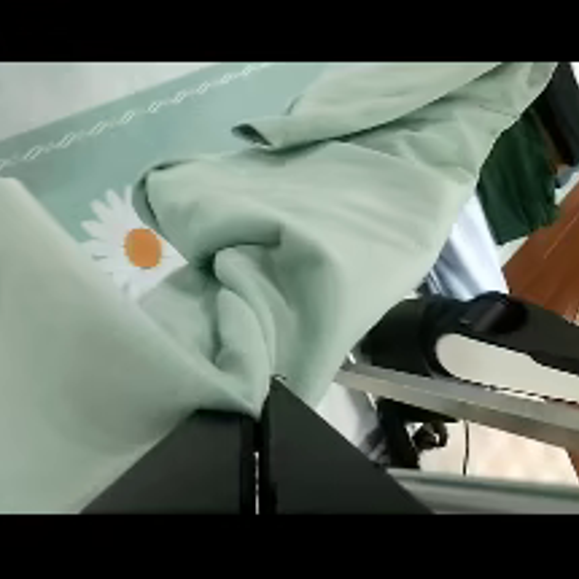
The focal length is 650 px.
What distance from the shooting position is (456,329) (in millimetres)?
655

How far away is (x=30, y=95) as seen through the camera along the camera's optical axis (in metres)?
0.54

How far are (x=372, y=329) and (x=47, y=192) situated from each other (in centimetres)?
38.0

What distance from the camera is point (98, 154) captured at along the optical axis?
57.1cm

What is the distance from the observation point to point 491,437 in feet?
2.90

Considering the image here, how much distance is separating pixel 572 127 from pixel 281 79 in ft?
1.93

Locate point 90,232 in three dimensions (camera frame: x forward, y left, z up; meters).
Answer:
(0.550, 0.171, 0.049)

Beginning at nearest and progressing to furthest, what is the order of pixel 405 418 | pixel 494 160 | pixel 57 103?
pixel 57 103, pixel 405 418, pixel 494 160

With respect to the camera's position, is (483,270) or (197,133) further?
(483,270)

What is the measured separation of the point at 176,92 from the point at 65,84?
0.377ft

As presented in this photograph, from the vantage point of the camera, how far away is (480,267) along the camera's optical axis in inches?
34.08

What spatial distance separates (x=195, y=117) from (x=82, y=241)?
0.620 ft

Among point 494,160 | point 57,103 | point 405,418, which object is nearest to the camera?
point 57,103

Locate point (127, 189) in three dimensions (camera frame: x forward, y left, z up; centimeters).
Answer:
(58.4, 14.7, 9.1)

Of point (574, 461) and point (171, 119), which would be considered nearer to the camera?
point (171, 119)

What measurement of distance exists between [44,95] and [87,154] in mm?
60

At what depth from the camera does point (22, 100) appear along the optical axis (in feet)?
1.76

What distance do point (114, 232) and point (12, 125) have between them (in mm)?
120

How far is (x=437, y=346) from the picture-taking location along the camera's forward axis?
2.188 feet

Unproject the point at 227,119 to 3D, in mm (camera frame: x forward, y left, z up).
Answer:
(680, 65, 178)

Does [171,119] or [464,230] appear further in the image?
[464,230]

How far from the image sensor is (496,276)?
90.5 cm

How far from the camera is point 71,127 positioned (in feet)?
1.83
